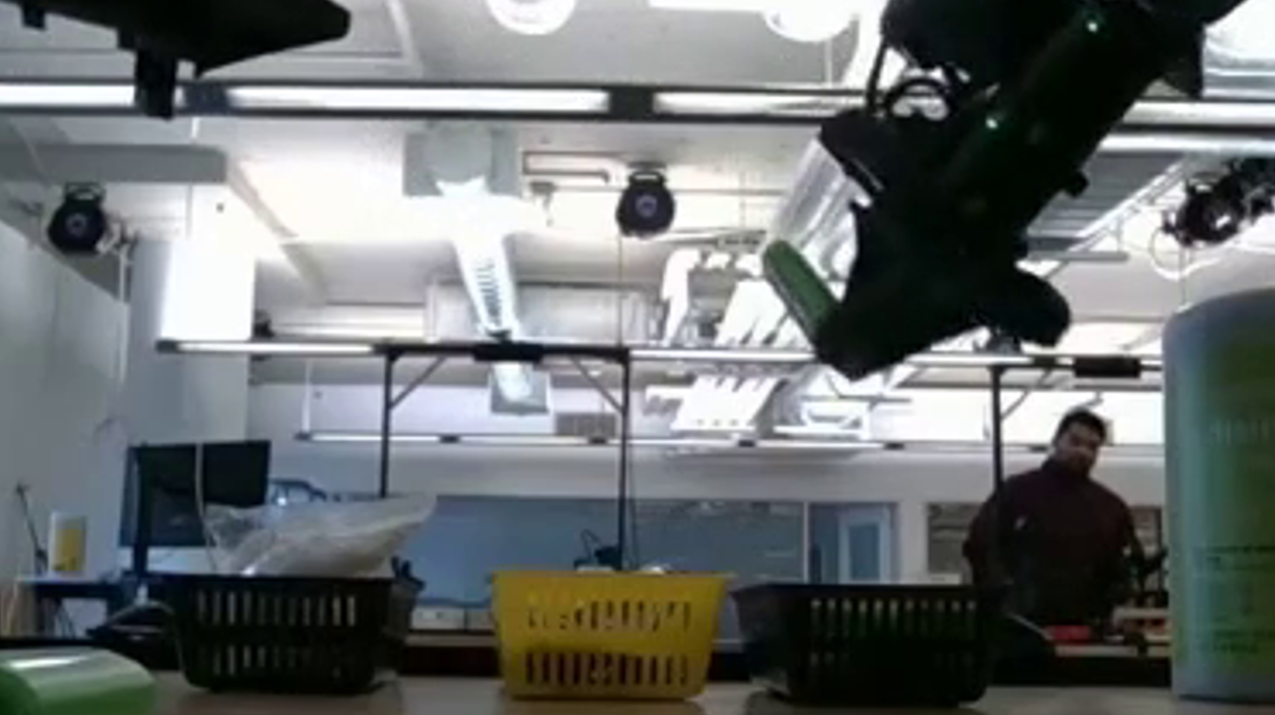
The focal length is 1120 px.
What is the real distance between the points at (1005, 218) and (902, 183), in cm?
7.6
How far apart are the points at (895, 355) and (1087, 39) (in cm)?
16.8
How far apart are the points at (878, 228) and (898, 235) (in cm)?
1.4
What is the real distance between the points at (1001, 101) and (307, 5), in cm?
33.8
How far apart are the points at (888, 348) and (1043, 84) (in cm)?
14.2
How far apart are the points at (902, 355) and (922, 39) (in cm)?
16.5
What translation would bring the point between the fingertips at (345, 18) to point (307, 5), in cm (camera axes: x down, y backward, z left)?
0.1, 1.8, 1.5
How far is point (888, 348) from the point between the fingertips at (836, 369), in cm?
2.8
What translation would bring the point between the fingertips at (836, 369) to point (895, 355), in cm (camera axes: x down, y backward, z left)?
-0.6, 0.8, -2.8
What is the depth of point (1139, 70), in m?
0.522
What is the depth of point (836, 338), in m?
0.577
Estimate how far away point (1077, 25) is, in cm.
52.6
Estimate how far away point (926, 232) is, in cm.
53.4
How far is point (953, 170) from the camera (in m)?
0.546
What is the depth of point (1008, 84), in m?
0.546
